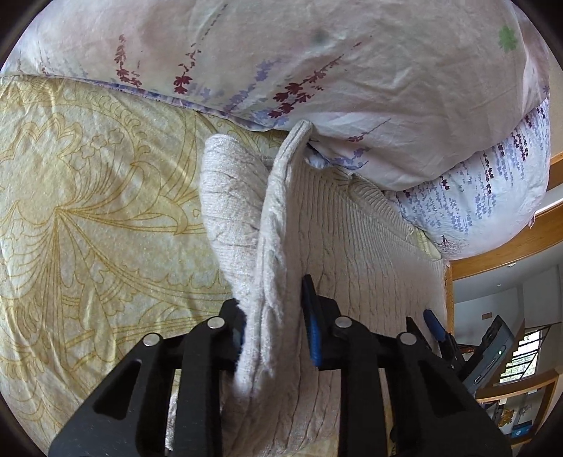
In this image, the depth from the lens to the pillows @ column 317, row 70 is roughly 8.5 cm.
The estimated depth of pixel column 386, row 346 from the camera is 6.8 cm.
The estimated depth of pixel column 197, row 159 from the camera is 12.4 cm.
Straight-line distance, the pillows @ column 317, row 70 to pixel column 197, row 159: 8.8 cm.
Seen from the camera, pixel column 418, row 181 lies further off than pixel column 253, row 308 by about 10.9 cm.
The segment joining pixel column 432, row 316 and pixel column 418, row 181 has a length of 19.7 cm.
